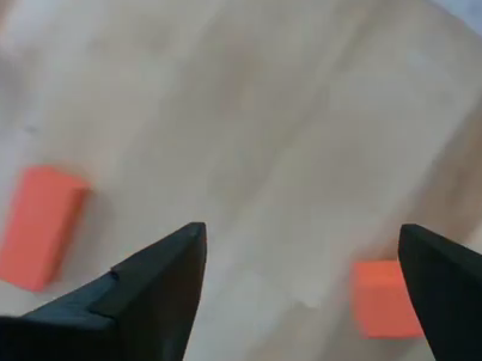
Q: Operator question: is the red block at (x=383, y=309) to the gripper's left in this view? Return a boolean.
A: false
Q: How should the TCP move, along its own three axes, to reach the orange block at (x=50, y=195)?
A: 124 mm to the left, 20 mm down, 82 mm forward
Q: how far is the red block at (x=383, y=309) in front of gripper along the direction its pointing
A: 58 mm
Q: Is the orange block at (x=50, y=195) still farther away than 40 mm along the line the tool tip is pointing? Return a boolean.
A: true
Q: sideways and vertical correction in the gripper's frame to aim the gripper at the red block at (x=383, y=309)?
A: 42 mm to the right, 69 mm down
